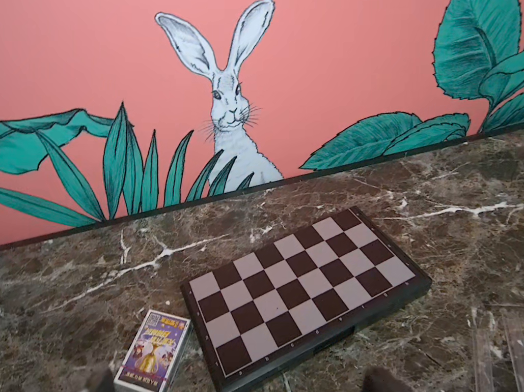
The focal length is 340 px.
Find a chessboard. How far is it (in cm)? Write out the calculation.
Pixel: (289, 298)
Edge pixels: (201, 345), (391, 241)
Size in the image = sqrt((391 - 201)^2 + (345 - 241)^2) = 217 px
Physical size ≈ 27.8 cm
Depth = focal length * physical size / size in the image = 340 * 27.8 / 217 = 43.6 cm
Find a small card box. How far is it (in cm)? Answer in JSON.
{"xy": [146, 372], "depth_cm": 38.7}
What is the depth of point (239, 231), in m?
0.550
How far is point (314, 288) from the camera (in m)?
0.426
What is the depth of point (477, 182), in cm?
55.8
